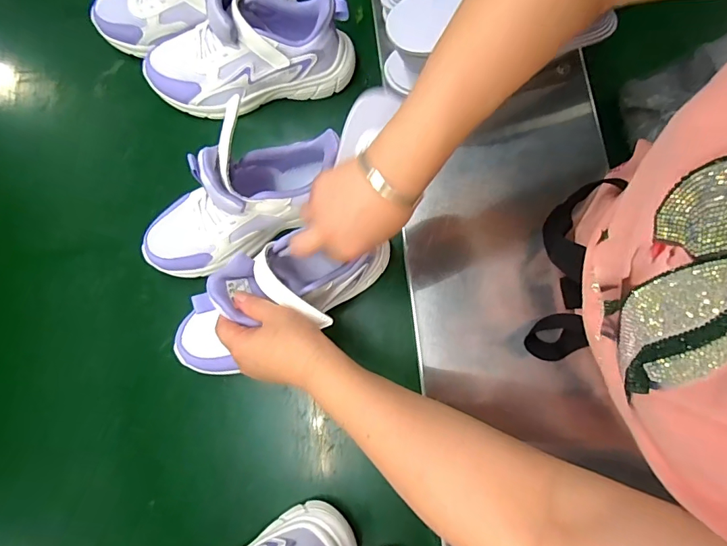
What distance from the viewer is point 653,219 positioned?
9.21 inches

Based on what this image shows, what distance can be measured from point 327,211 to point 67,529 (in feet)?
1.42

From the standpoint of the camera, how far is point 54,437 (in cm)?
48.0

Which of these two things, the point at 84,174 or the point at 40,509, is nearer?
the point at 40,509

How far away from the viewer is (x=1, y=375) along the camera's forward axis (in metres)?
0.50

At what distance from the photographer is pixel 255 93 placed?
20.47 inches

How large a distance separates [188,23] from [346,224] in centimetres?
38.7

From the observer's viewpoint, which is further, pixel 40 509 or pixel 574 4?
pixel 40 509

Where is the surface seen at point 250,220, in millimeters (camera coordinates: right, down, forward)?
(-113, -53, 440)

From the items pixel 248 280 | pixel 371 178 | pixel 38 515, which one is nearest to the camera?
pixel 371 178

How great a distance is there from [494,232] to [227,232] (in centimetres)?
43.1

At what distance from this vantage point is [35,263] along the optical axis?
1.748 feet

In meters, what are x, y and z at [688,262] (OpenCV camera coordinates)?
(0.161, -0.005, 0.212)

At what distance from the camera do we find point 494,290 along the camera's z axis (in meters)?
0.65

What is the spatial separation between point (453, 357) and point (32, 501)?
1.590ft

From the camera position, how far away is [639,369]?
22.0 cm

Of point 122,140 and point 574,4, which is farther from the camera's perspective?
point 122,140

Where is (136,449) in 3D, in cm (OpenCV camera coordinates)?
(-24.0, 18.7, 47.6)

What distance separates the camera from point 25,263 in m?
0.54

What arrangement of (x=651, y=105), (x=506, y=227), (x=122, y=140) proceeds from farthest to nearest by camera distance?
(x=651, y=105)
(x=506, y=227)
(x=122, y=140)

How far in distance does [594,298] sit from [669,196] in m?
0.12

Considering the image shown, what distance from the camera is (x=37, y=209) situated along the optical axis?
54.7cm

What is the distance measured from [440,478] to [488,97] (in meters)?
0.25
